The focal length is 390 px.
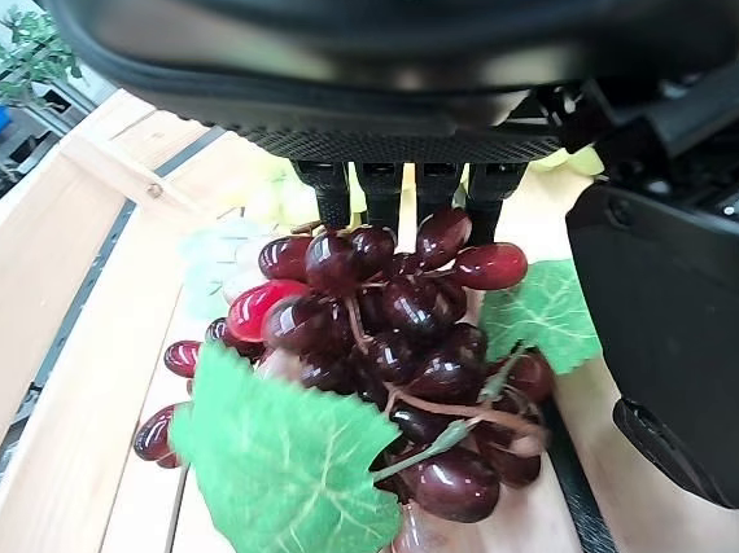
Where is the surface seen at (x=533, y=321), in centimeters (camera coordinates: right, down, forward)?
(5.4, 1.5, 12.4)

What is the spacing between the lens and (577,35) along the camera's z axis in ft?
0.144

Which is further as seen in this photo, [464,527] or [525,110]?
[464,527]

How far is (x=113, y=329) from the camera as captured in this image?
29.0 centimetres

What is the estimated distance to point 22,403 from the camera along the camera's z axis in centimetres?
24.0

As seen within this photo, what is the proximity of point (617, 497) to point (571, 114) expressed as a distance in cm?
10.8

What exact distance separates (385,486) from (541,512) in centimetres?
5.4

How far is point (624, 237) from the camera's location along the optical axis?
5.8cm

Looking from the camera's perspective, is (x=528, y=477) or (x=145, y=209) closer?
(x=528, y=477)

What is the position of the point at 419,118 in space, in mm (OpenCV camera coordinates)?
(8, -24, 60)

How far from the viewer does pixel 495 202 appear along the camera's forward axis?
117 millimetres

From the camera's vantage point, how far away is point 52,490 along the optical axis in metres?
0.226

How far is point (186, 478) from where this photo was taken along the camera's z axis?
0.216 metres

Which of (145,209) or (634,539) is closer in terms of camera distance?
(634,539)

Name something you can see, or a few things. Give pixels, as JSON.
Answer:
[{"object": "red grapes", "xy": [383, 345]}]

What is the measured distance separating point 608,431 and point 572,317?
36mm

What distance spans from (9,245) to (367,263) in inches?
11.13

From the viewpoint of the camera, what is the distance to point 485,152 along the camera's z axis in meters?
0.082
